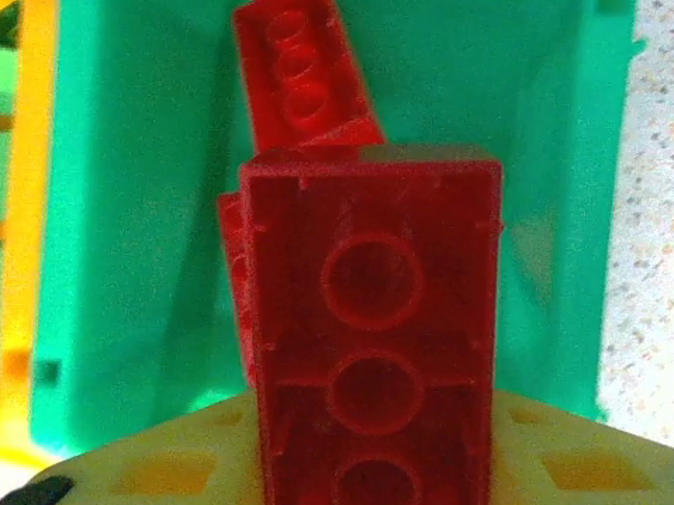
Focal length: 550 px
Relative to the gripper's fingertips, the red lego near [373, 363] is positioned one millimetre to the left, eighteen millimetres up and seven millimetres back.
